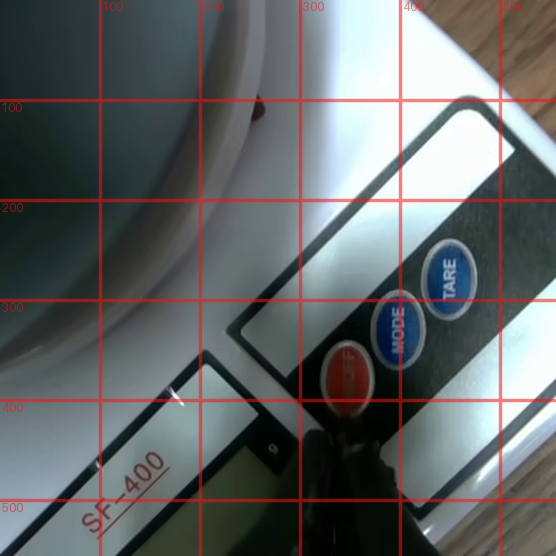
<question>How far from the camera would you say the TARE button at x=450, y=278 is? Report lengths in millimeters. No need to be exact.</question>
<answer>101</answer>
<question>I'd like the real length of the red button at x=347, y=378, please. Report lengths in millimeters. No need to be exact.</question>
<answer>15</answer>
